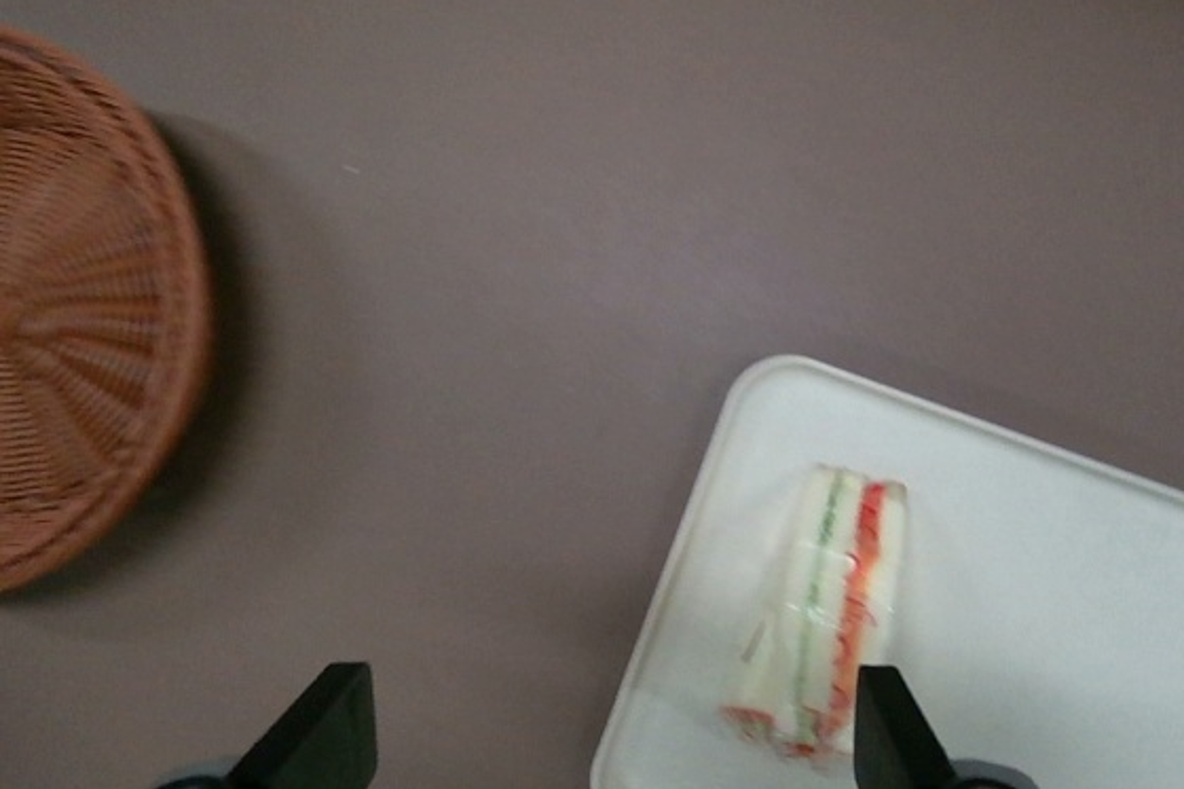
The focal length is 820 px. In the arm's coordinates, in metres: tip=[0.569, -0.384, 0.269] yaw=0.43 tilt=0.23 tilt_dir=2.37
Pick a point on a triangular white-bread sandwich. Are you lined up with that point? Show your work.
Triangular white-bread sandwich: at (825, 625)
Spot straight below the gripper: (700, 539)
Error right in the picture ≈ 0.058 m
Error up in the picture ≈ -0.033 m
Picture right, in the arm's axes = (cos(yaw), sin(yaw)) = (cos(0.43), sin(0.43)) = (0.909, 0.417)
Picture up, in the arm's axes = (-sin(yaw), cos(yaw)) = (-0.417, 0.909)
Move = error right * picture right + error up * picture up = 0.058 * (0.909, 0.417) + (-0.033) * (-0.417, 0.909) = (0.066, -0.006) m
New position = tip + move = (0.569, -0.384) + (0.066, -0.006) = (0.635, -0.390) m
Distance to move = sqrt(0.066^2 + (-0.006)^2) = 0.066 m
Lined up (within 0.02 m)? 0.066 >= 0.02, so no
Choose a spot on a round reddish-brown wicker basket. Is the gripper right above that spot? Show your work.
Round reddish-brown wicker basket: at (100, 248)
Spot straight below the gripper: (700, 539)
Error right in the picture ≈ -0.326 m
Error up in the picture ≈ 0.160 m
Picture right, in the arm's axes = (cos(yaw), sin(yaw)) = (cos(0.43), sin(0.43)) = (0.909, 0.417)
Picture up, in the arm's axes = (-sin(yaw), cos(yaw)) = (-0.417, 0.909)
Move = error right * picture right + error up * picture up = -0.326 * (0.909, 0.417) + 0.160 * (-0.417, 0.909) = (-0.363, 0.009) m
New position = tip + move = (0.569, -0.384) + (-0.363, 0.009) = (0.206, -0.375) m
Distance to move = sqrt((-0.363)^2 + 0.009^2) = 0.363 m
Lined up (within 0.02 m)? 0.363 >= 0.02, so no
